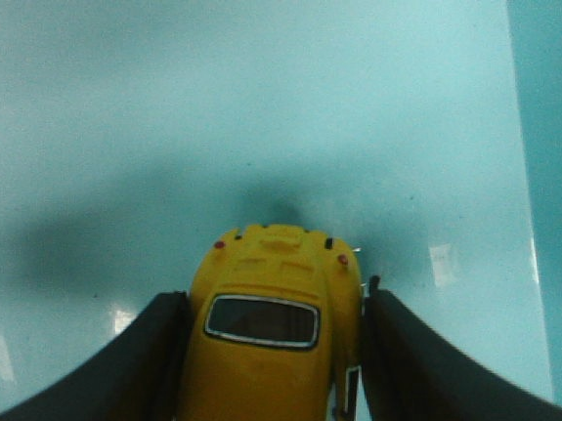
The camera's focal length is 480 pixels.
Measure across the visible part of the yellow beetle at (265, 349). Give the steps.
Real size ≈ 4.0 cm
Opposite edges: (188, 342), (358, 358)
Size in the image = sqrt((358 - 188)^2 + (358 - 342)^2) = 171 px
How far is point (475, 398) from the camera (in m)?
0.072
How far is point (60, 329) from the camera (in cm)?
15.9
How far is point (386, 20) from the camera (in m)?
0.161
